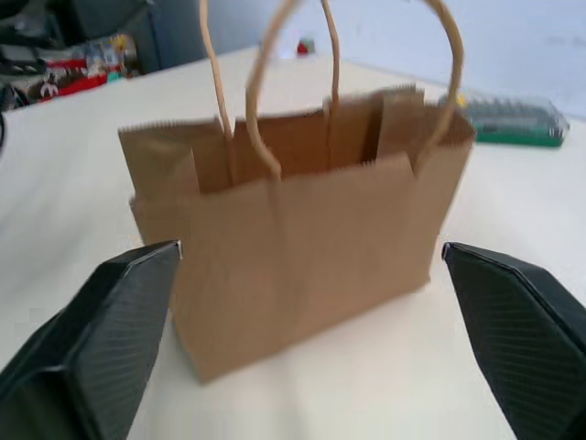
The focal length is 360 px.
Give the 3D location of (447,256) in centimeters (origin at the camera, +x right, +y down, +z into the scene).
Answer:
(4.5, 1.0, 10.1)

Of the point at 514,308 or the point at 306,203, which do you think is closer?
the point at 514,308

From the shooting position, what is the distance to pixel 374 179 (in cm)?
20.0

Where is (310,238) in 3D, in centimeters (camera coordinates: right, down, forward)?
(1.3, 1.1, 20.3)

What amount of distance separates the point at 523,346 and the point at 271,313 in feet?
0.544

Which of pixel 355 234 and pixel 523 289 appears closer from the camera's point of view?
pixel 523 289

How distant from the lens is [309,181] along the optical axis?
7.17 inches

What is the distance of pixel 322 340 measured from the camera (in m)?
0.259

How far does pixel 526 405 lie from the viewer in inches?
2.69

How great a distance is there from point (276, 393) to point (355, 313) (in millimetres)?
80

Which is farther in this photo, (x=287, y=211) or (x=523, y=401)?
(x=287, y=211)

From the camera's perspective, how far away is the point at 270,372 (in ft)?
0.792

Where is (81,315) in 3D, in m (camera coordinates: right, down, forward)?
(-0.035, 0.016, 0.060)

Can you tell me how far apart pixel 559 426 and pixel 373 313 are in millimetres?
217

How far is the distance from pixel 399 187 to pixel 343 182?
1.64 inches

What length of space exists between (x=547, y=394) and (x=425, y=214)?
183 mm

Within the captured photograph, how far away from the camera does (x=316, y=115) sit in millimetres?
230

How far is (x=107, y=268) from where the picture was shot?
7.3cm

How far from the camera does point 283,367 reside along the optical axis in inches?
9.62

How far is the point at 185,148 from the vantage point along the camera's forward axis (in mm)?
187

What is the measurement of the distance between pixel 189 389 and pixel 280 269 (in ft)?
0.348
